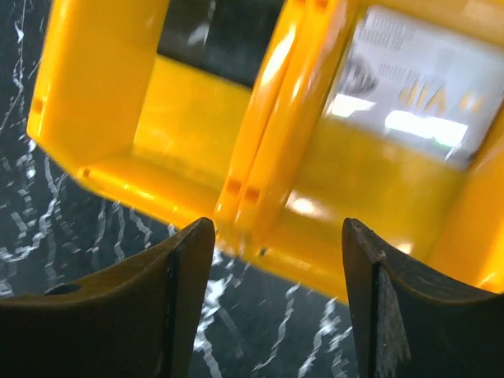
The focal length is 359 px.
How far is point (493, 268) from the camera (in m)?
0.147
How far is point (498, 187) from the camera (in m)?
0.166
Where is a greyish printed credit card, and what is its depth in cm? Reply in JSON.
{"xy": [427, 81], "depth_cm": 20.2}
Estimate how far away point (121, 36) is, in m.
0.206
